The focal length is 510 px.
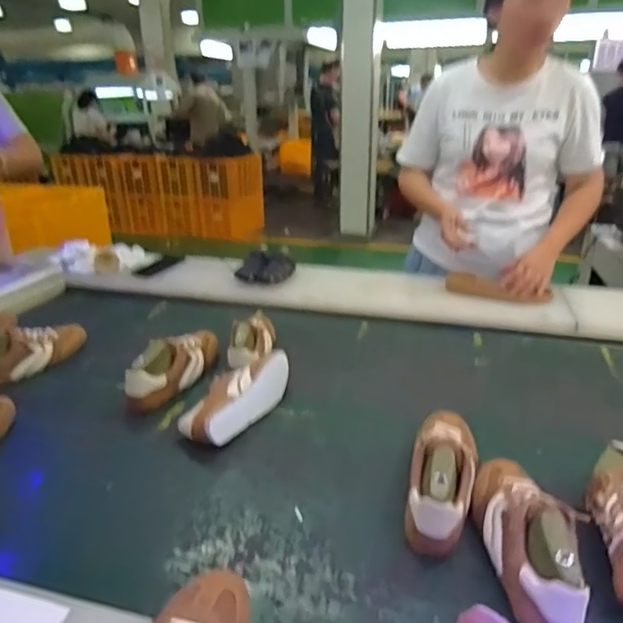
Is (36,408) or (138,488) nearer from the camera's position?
(138,488)

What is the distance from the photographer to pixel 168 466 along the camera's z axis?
0.786 meters

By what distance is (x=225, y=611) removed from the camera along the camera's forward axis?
458 mm

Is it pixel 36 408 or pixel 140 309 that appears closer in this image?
pixel 36 408

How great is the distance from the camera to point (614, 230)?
1995 mm

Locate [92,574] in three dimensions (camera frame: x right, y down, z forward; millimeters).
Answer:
(-275, 330, 640)

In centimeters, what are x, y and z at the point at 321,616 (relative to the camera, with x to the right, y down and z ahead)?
(1.1, 32.9, 55.0)

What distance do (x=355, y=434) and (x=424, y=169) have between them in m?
0.883

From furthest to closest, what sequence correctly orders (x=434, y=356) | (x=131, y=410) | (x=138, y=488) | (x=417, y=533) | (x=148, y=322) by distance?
(x=148, y=322) > (x=434, y=356) > (x=131, y=410) > (x=138, y=488) > (x=417, y=533)

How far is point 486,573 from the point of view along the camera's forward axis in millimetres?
607

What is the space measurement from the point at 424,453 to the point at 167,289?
0.932m

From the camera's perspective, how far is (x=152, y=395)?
2.974 ft

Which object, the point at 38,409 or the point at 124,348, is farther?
the point at 124,348

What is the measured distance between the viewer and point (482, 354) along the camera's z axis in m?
1.124

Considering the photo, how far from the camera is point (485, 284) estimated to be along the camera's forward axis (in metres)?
1.287

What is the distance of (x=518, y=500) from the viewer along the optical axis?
2.030 ft

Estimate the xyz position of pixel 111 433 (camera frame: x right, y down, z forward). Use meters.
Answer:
(-0.332, 0.202, 0.847)

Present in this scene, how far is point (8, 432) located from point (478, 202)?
1174 millimetres

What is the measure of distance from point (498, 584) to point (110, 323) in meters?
1.000

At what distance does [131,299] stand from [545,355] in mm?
1053

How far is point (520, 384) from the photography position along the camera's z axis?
102.7 cm

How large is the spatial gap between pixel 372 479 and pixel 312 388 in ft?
2.018

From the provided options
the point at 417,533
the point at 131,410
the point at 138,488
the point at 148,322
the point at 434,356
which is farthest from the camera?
the point at 148,322
